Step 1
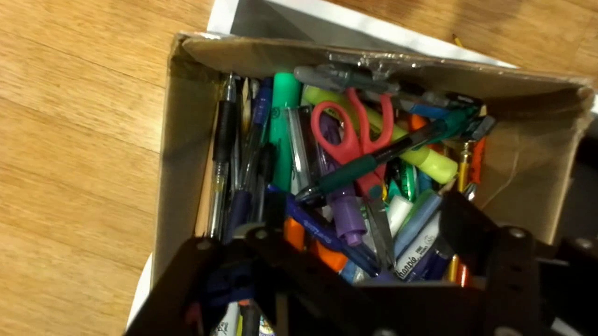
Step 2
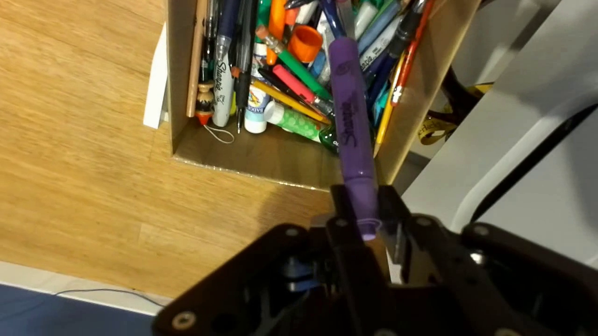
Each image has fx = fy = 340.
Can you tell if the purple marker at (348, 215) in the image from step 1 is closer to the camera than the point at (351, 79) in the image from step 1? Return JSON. {"estimate": false}
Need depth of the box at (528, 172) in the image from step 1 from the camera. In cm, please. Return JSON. {"estimate_cm": 19}
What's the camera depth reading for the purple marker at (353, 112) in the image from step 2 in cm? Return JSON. {"estimate_cm": 18}
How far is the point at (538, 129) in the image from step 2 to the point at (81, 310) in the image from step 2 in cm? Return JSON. {"estimate_cm": 160}
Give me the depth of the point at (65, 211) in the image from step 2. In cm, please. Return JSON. {"estimate_cm": 117}
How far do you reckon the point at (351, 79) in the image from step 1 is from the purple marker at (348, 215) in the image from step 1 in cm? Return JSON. {"estimate_cm": 9}
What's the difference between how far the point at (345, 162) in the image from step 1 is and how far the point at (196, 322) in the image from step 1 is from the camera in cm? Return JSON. {"estimate_cm": 13}
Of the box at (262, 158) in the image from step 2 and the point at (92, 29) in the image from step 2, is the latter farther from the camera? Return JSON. {"estimate": true}
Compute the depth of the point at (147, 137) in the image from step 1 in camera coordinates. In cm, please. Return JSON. {"estimate_cm": 75}
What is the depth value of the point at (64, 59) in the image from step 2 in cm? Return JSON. {"estimate_cm": 85}
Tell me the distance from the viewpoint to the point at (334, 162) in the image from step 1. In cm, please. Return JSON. {"estimate_cm": 22}
